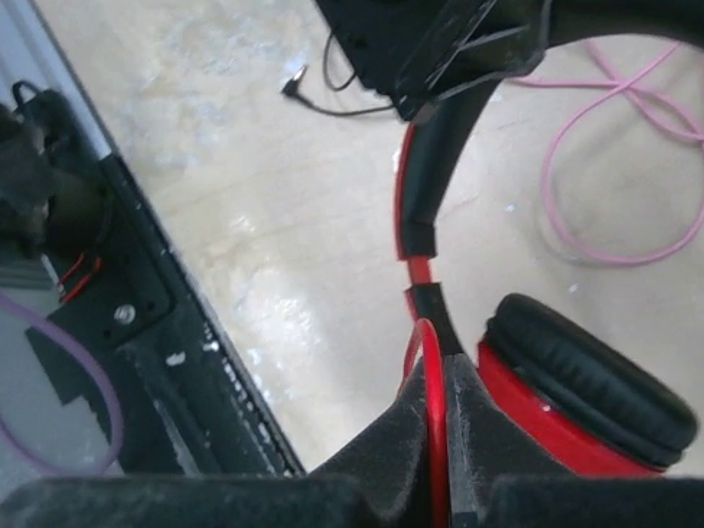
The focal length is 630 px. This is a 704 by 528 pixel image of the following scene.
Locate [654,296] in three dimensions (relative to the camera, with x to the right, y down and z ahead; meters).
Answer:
(0.206, 0.022, 0.402)

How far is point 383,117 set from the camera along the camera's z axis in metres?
0.467

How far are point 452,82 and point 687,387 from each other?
0.977 feet

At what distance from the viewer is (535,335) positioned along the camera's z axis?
8.24 inches

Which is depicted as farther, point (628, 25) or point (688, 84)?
point (688, 84)

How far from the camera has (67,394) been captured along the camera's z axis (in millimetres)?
504

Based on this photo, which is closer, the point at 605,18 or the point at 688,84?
the point at 605,18

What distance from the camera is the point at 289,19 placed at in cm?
49.4

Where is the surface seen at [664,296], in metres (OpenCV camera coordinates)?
(0.213, 0.022, 0.400)

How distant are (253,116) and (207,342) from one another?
173mm

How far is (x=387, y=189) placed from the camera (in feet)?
1.510

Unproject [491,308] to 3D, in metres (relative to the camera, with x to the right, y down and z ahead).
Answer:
(0.098, 0.031, 0.430)

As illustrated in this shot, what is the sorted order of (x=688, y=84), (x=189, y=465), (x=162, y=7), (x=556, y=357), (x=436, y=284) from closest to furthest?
(x=556, y=357) → (x=436, y=284) → (x=688, y=84) → (x=189, y=465) → (x=162, y=7)

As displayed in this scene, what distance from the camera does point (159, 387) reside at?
487mm

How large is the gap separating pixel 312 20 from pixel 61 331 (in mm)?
299

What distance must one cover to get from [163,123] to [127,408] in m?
0.218

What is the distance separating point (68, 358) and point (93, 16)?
0.268m

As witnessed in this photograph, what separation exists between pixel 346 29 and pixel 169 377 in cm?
35.6

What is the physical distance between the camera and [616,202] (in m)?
0.415

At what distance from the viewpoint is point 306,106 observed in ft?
1.585

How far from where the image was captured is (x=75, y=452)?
49.9 centimetres

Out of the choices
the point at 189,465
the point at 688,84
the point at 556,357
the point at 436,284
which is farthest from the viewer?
the point at 189,465
